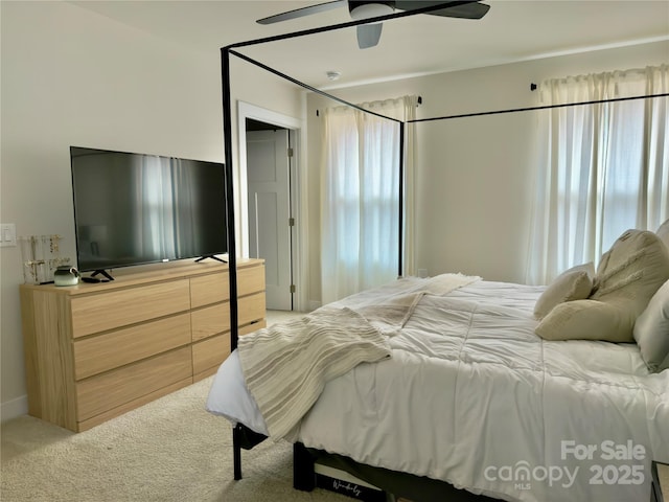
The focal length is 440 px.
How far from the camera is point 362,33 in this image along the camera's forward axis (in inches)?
102

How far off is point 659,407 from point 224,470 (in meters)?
1.77

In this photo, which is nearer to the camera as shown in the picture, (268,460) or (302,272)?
(268,460)

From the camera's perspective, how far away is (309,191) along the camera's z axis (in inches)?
203

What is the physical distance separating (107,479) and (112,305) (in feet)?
3.17

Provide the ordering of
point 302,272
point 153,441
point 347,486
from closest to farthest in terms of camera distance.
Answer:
point 347,486
point 153,441
point 302,272

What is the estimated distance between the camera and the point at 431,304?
95.9 inches

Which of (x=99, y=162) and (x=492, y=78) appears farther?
(x=492, y=78)

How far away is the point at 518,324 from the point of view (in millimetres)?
2123

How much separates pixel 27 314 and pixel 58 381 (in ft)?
1.47

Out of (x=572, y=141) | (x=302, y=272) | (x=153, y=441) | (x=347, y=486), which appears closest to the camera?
(x=347, y=486)

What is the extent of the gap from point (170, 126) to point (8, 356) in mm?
1968

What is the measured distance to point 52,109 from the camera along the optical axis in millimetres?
2734

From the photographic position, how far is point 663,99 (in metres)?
3.48

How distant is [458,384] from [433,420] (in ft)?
0.51

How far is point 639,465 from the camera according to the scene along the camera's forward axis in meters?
1.32

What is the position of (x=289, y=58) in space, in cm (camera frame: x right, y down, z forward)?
(-41, -174, 395)

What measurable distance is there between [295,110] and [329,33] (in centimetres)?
163

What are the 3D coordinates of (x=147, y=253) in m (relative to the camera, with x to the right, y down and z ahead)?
(-1.29, 0.02, 3.04)

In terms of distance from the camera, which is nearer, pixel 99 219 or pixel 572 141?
pixel 99 219

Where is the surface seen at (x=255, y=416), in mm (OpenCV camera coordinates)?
(-319, 669, 1769)

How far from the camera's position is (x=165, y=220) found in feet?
10.4

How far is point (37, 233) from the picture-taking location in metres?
2.68
